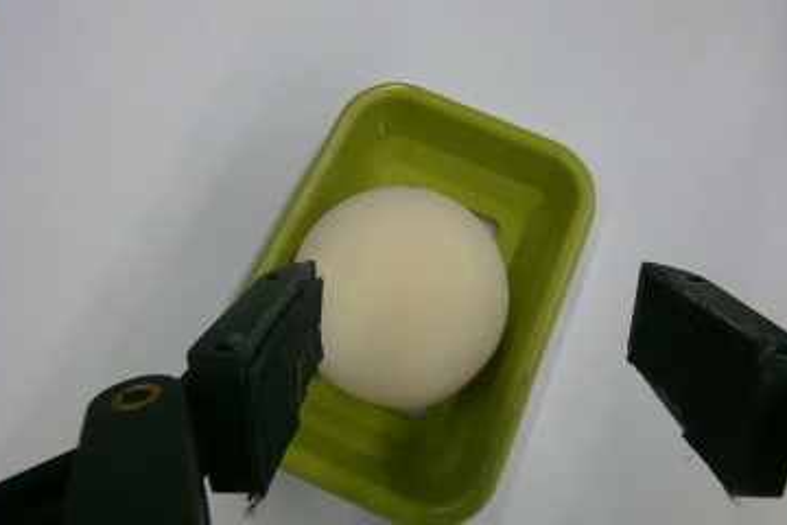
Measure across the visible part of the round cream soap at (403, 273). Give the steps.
Physical size: about 6.4 cm
Edges: (387, 189), (428, 402)
Size in pixels = sqrt((428 - 387)^2 + (402 - 189)^2) = 217 px
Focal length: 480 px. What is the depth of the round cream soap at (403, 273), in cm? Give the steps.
Depth = focal length * physical size / size in pixels = 480 * 6.4 / 217 = 14.2 cm
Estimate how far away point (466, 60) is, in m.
0.21
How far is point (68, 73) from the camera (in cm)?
20.1
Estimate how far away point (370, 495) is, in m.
0.13
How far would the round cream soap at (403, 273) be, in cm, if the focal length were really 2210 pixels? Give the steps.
Depth = focal length * physical size / size in pixels = 2210 * 6.4 / 217 = 65.2 cm
